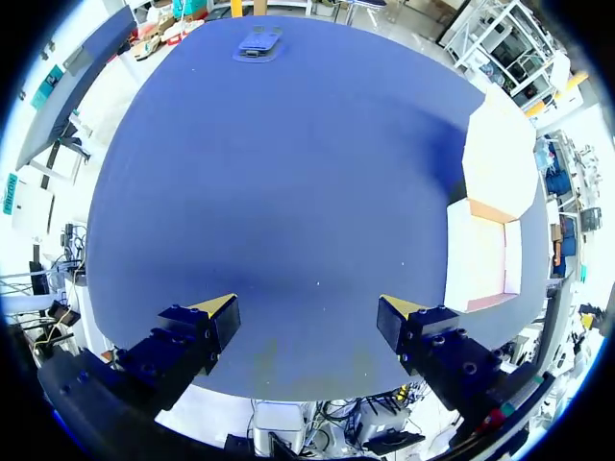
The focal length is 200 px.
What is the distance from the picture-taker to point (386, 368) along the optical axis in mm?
197

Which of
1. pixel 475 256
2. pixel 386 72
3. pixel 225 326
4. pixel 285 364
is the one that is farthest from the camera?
pixel 386 72

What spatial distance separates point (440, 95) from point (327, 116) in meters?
0.280

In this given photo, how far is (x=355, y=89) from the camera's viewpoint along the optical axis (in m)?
0.251

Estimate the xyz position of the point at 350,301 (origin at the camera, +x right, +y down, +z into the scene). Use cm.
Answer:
(4.4, 8.2, 20.5)

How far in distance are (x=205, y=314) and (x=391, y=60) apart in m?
0.479

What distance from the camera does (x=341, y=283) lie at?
0.676ft

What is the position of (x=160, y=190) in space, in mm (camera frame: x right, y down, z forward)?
(-178, -42, 194)

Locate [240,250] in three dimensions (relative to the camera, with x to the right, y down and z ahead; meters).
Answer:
(-0.070, 0.025, 0.198)

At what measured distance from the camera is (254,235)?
0.663 feet

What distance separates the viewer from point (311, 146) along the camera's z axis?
22.5cm

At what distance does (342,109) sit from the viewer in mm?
241

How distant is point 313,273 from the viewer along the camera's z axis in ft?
0.670

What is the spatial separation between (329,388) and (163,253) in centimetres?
25.1

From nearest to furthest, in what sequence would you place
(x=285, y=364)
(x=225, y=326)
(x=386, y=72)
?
(x=225, y=326) < (x=285, y=364) < (x=386, y=72)

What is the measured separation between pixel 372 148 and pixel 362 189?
6.1cm

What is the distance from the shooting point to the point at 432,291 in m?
0.219

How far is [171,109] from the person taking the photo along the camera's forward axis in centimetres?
21.0

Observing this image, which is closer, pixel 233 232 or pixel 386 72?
pixel 233 232

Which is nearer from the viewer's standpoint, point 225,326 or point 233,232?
point 225,326

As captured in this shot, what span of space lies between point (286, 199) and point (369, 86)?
9.06 inches

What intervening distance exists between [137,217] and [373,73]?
41.7 centimetres

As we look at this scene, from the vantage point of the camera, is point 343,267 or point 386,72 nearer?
point 343,267
